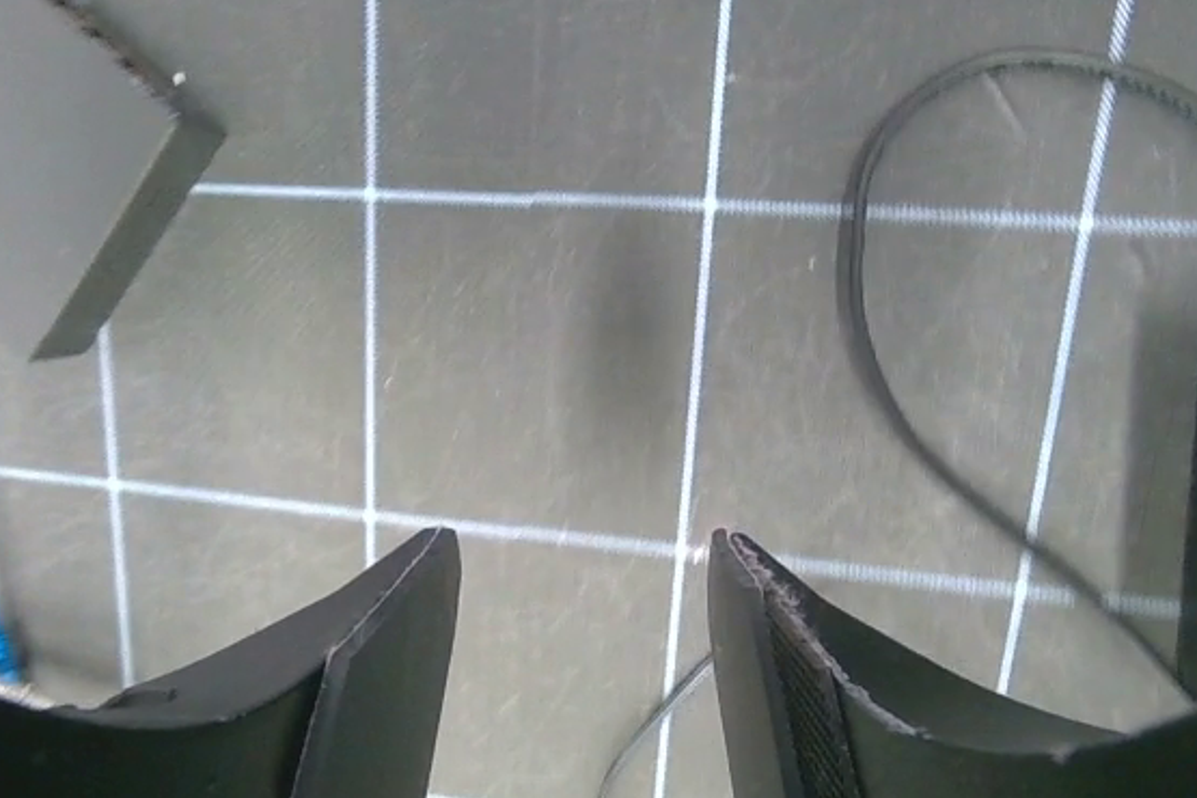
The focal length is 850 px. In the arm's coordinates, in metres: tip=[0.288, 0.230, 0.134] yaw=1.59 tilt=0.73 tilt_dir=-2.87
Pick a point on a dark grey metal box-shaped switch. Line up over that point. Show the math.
Dark grey metal box-shaped switch: pixel (52, 156)
Spot straight below the gripper: (672, 443)
Offset right in the image ≈ -0.194 m
Offset up in the image ≈ 0.089 m
Image right, in the arm's axes = (cos(yaw), sin(yaw)) = (cos(1.59), sin(1.59)) = (-0.019, 1.000)
Image up, in the arm's axes = (-sin(yaw), cos(yaw)) = (-1.000, -0.019)
Move = offset right × image right + offset up × image up = -0.194 × (-0.019, 1.000) + 0.089 × (-1.000, -0.019) = (-0.085, -0.196) m
Goal = tip + move = (0.288, 0.230) + (-0.085, -0.196) = (0.203, 0.034) m
Length of the move = √((-0.085)² + (-0.196)²) = 0.214 m
Lined up already (within 0.02 m)? 0.214 ≥ 0.02, so no
